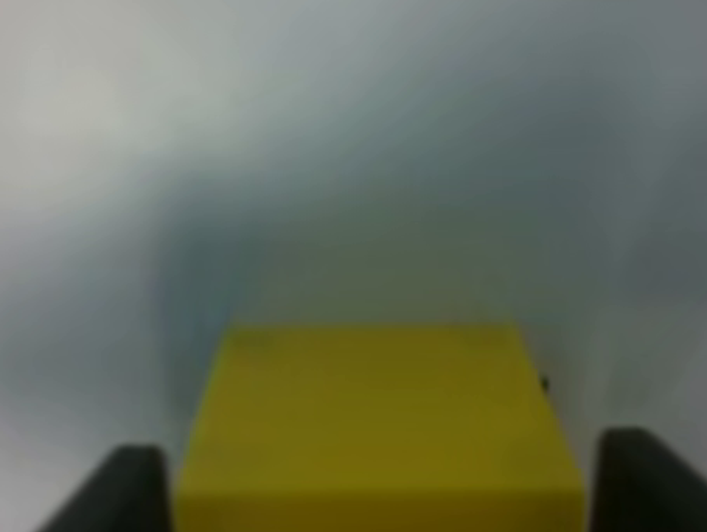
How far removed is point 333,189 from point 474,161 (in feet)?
0.064

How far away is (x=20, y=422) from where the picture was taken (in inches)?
5.29

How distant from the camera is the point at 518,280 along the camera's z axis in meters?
0.133

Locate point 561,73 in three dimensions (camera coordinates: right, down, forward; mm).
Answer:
(27, -25, 121)

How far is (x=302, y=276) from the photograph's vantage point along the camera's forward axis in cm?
13.2

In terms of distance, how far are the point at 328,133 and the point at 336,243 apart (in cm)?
1.6

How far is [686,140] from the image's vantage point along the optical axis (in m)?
0.124

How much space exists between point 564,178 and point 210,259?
1.95 inches

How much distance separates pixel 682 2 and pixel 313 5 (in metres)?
0.046

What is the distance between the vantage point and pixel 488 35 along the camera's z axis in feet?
0.391

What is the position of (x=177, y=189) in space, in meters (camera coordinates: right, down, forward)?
(-0.023, -0.010, 0.125)

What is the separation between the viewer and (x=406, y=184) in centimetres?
12.7

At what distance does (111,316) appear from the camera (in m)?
0.130

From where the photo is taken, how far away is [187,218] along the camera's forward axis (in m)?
0.126
